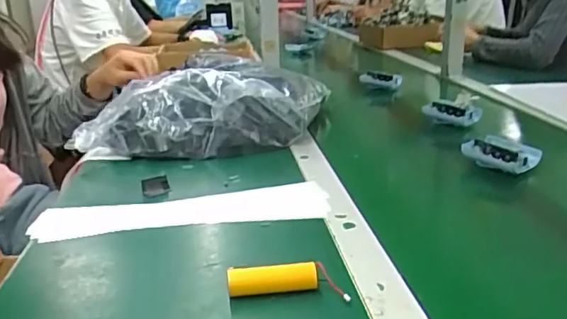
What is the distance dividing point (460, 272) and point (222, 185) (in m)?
0.925

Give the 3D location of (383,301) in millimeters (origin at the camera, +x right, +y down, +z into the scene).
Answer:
(78, 112, 426)

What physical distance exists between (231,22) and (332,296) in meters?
1.933

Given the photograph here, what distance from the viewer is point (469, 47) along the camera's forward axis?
1551 millimetres

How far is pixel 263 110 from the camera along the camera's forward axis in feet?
2.608

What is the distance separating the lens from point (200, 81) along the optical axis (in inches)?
33.36

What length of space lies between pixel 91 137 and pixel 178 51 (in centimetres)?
68.2

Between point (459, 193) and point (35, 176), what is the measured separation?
3.181ft

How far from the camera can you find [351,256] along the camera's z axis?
0.489m

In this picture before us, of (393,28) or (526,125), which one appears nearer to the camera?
(526,125)

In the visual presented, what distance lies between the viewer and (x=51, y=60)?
164.9cm

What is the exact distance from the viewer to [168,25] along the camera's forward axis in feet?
7.446

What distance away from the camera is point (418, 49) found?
197.1 cm

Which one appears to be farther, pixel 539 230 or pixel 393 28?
pixel 393 28

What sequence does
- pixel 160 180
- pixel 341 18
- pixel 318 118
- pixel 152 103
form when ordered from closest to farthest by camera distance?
pixel 160 180 < pixel 152 103 < pixel 318 118 < pixel 341 18

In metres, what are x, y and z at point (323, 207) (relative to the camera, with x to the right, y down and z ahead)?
(0.045, 0.054, 0.613)

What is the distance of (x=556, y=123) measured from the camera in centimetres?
132.7

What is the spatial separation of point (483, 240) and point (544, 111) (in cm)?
35.1

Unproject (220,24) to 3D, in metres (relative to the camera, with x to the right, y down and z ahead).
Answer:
(-0.269, -0.580, 2.320)

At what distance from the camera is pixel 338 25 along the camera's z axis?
108.58 inches

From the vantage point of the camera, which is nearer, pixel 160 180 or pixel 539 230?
pixel 160 180

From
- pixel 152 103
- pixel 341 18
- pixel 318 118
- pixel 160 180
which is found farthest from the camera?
pixel 341 18

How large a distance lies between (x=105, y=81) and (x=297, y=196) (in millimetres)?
502
